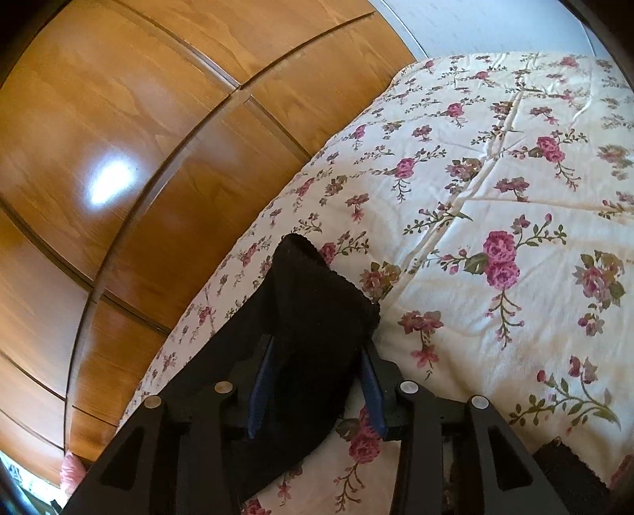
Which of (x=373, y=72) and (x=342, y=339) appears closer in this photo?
(x=342, y=339)

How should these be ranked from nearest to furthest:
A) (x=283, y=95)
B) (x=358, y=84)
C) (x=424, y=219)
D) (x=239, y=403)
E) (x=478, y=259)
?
(x=239, y=403)
(x=478, y=259)
(x=424, y=219)
(x=283, y=95)
(x=358, y=84)

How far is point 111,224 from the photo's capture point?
0.271 metres

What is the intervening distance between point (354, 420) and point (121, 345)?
458 mm

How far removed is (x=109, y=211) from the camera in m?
0.262

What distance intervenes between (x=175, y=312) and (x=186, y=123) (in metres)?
0.309

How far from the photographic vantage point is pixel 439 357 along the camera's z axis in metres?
0.090

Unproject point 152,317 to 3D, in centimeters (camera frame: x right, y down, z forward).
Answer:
(-28.1, 7.6, 35.4)

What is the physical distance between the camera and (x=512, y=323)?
0.237 feet

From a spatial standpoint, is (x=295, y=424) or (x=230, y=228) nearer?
(x=295, y=424)

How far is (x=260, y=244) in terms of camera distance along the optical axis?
0.266 m

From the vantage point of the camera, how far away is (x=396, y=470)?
0.231 feet

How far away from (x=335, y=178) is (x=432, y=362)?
205mm

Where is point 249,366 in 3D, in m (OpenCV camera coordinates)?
(-0.025, 0.037, 0.088)

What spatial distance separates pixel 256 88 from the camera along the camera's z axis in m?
0.289

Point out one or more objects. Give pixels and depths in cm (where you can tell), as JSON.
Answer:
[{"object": "floral bedspread", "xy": [495, 198], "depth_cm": 10.5}, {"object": "pants", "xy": [317, 285]}]

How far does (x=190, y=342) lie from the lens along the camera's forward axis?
25.3 centimetres
